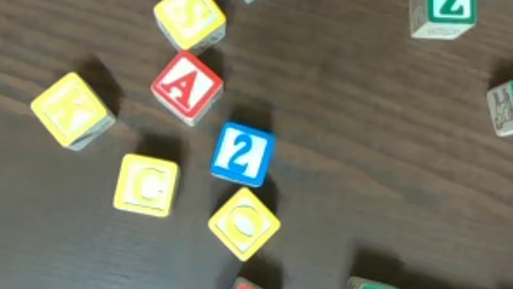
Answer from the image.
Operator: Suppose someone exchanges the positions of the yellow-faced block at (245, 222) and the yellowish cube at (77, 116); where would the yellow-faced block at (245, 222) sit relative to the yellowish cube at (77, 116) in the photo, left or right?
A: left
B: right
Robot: A
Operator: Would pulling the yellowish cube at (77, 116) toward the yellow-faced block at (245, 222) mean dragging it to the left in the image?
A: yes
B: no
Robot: B
